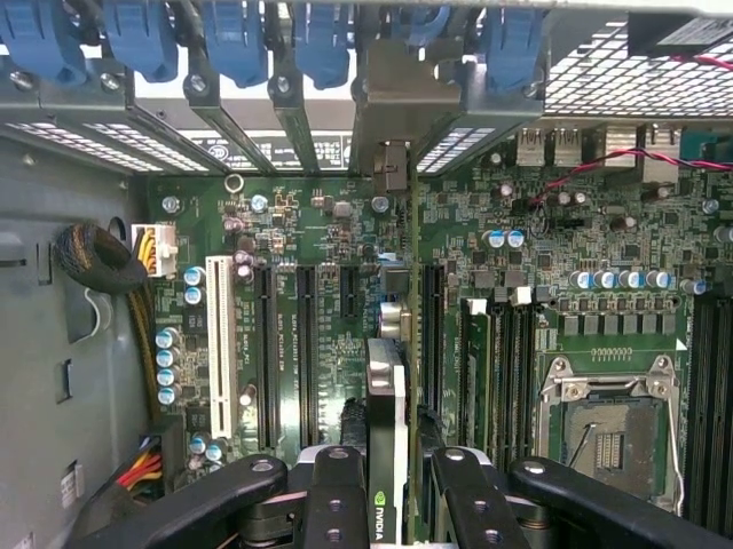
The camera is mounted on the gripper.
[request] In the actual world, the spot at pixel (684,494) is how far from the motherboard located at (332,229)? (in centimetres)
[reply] Approx. 23.6 cm.
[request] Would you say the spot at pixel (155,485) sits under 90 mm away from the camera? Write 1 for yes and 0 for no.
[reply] 0
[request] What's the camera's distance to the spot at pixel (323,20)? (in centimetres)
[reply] Approx. 9.5 cm.
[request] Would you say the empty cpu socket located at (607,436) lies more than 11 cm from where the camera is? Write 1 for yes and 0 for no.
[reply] 1
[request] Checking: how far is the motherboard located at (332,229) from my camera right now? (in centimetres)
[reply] Approx. 22.1 cm.
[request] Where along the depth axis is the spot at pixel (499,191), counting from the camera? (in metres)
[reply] Approx. 0.219 m.
